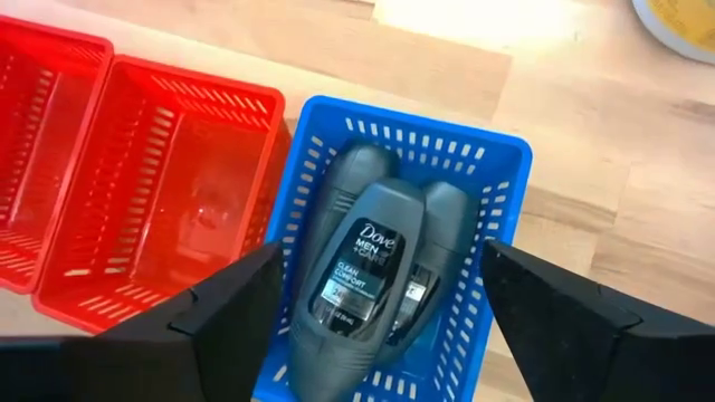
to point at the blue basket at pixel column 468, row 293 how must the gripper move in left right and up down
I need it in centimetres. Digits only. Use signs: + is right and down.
[+4.6, +5.2]
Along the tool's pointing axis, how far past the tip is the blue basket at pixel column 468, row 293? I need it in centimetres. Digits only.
5.9
